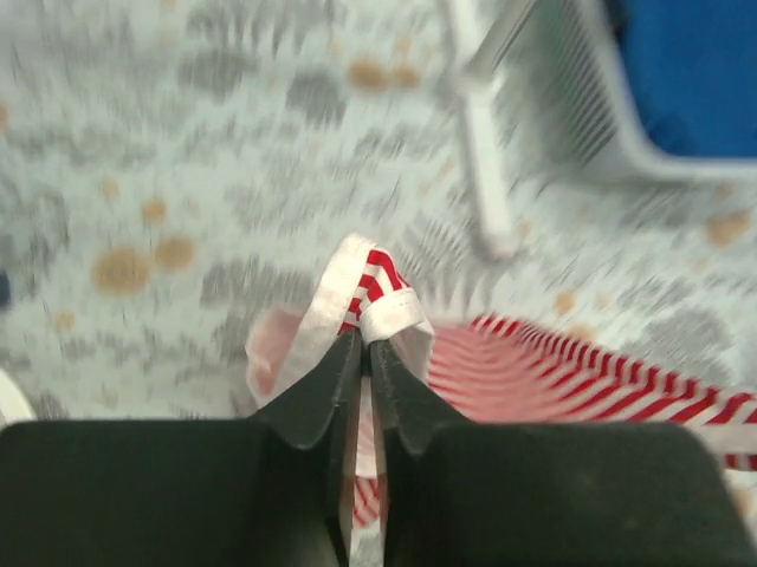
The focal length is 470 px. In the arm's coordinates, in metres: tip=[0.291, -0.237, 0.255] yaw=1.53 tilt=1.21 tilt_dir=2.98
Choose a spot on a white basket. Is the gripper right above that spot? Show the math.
White basket: at (613, 150)
Spot straight below the gripper: (364, 343)
Error right in the picture ≈ 0.270 m
Error up in the picture ≈ 0.215 m
Picture right, in the arm's axes = (cos(yaw), sin(yaw)) = (cos(1.53), sin(1.53)) = (0.041, 0.999)
Picture up, in the arm's axes = (-sin(yaw), cos(yaw)) = (-0.999, 0.041)
Move = error right * picture right + error up * picture up = 0.270 * (0.041, 0.999) + 0.215 * (-0.999, 0.041) = (-0.204, 0.279) m
Target = tip + move = (0.291, -0.237) + (-0.204, 0.279) = (0.087, 0.042) m
Length of the move = sqrt((-0.204)^2 + 0.279^2) = 0.346 m
Lined up (within 0.02 m)? 0.346 >= 0.02, so no
